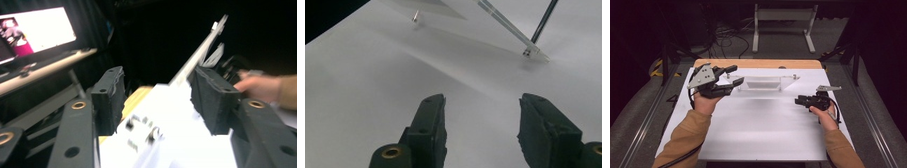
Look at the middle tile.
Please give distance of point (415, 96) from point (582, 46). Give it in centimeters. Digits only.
16.9

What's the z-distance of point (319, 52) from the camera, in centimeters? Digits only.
46.4

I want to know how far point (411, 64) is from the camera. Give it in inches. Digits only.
11.8

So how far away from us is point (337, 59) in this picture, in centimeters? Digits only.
40.6

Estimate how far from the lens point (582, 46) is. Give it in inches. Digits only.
8.2

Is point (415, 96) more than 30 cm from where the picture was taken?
No.

